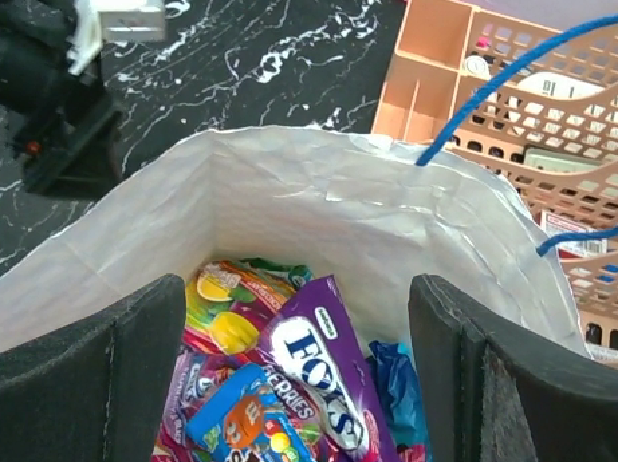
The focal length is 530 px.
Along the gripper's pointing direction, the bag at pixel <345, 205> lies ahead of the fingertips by 10.5 cm.
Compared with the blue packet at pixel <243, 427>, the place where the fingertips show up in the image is higher.
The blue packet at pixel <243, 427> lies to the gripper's left.
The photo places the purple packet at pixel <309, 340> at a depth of 33.9 cm.
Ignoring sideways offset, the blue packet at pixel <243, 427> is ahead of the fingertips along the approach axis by 2.3 cm.
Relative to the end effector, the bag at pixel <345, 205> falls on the right.
